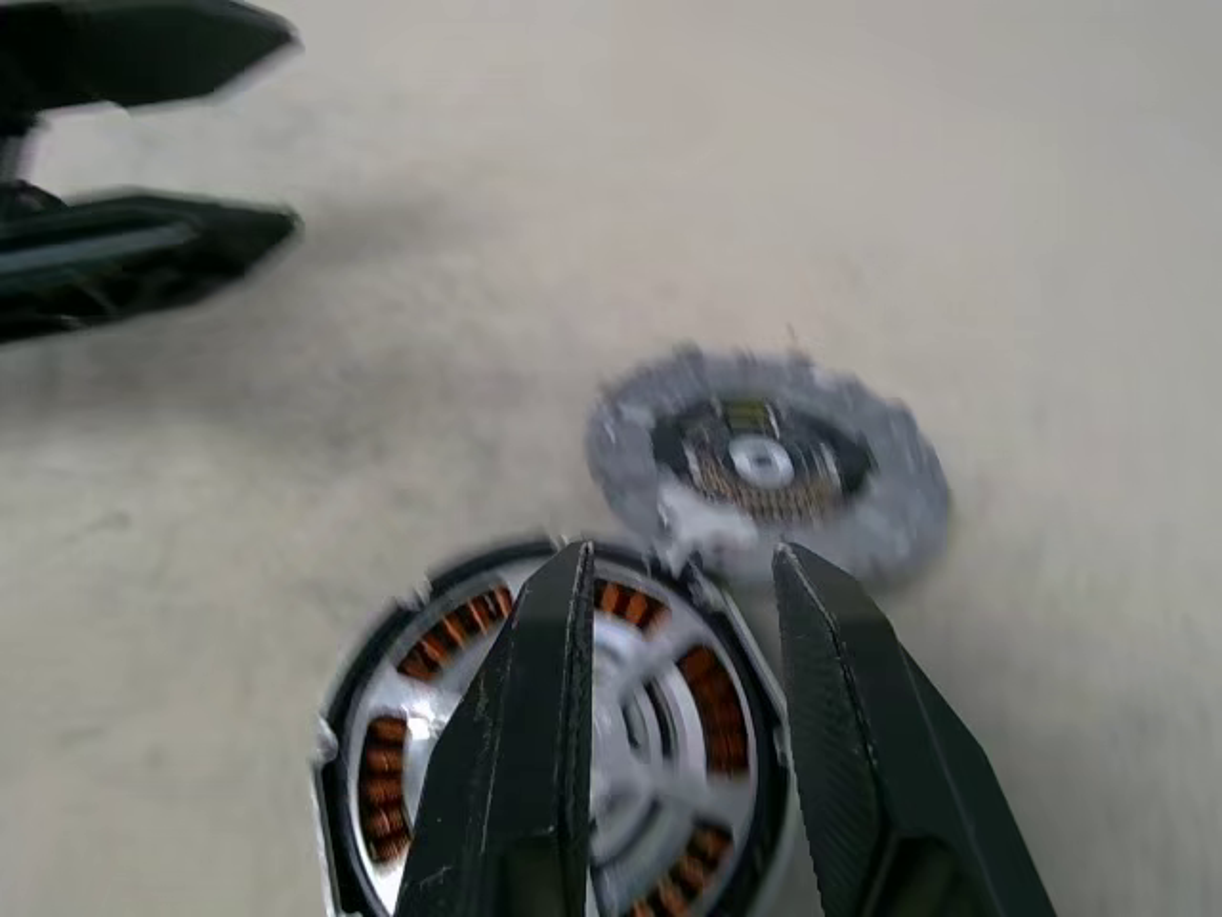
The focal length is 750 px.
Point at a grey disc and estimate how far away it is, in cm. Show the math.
Pixel: (722, 457)
Opposite edges: (589, 457), (944, 477)
Apparent span = sqrt((944 - 589)^2 + (477 - 457)^2) = 356 px
True span: about 8.6 cm
Depth = focal length * true span / apparent span = 750 * 8.6 / 356 = 18.1 cm
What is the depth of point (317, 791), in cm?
12.6
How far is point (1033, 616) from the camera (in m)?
0.17
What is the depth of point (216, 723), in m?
0.15
